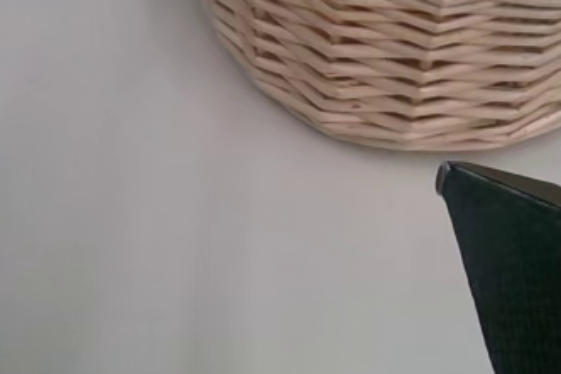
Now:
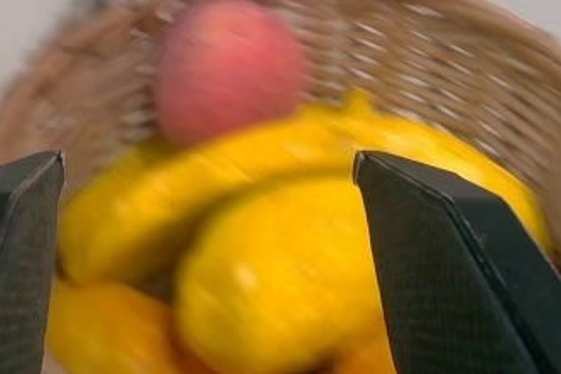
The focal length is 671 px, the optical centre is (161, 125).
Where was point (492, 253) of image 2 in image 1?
on the gripper
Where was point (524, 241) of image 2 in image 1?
on the gripper
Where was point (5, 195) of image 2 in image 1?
on the gripper
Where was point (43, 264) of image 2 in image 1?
on the gripper
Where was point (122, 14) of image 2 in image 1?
out of view
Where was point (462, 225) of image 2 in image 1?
on the gripper
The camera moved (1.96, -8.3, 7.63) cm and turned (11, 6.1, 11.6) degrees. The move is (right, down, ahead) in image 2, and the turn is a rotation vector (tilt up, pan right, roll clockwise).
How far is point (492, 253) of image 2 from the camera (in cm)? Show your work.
Match in image 1: it moves with the camera, so can't triangulate
Estimated depth: about 6.7 cm
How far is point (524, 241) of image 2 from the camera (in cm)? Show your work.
Match in image 1: it moves with the camera, so can't triangulate
Estimated depth: about 6.9 cm
